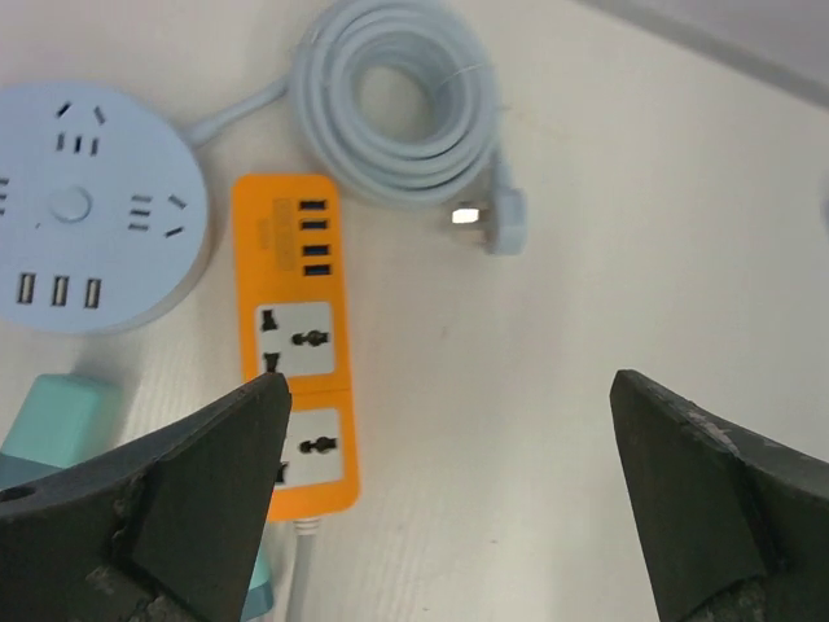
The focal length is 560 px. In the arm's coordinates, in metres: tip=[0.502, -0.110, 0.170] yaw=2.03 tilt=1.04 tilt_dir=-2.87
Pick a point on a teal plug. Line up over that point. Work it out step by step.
Teal plug: at (65, 424)
Going straight down, the gripper lands at: (363, 383)
Error right in the image ≈ -0.123 m
Error up in the image ≈ -0.015 m
Image right, in the arm's axes = (cos(yaw), sin(yaw)) = (cos(2.03), sin(2.03)) = (-0.443, 0.896)
Image up, in the arm's axes = (-sin(yaw), cos(yaw)) = (-0.896, -0.443)
Move = error right · image right + error up · image up = -0.123 · (-0.443, 0.896) + (-0.015) · (-0.896, -0.443) = (0.068, -0.104) m
Goal = tip + move = (0.502, -0.110) + (0.068, -0.104) = (0.570, -0.214) m
Length of the move = √(0.068² + (-0.104)²) = 0.124 m
Lined up already (within 0.02 m)? 0.124 ≥ 0.02, so no
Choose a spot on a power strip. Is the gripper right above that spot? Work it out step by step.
Power strip: at (285, 214)
Going straight down, the gripper lands at: (363, 383)
Error right in the image ≈ -0.043 m
Error up in the image ≈ 0.078 m
Image right, in the arm's axes = (cos(yaw), sin(yaw)) = (cos(2.03), sin(2.03)) = (-0.443, 0.896)
Image up, in the arm's axes = (-sin(yaw), cos(yaw)) = (-0.896, -0.443)
Move = error right · image right + error up · image up = -0.043 · (-0.443, 0.896) + 0.078 · (-0.896, -0.443) = (-0.051, -0.073) m
Goal = tip + move = (0.502, -0.110) + (-0.051, -0.073) = (0.451, -0.183) m
Length of the move = √((-0.051)² + (-0.073)²) = 0.089 m
Lined up (within 0.02 m)? 0.089 ≥ 0.02, so no
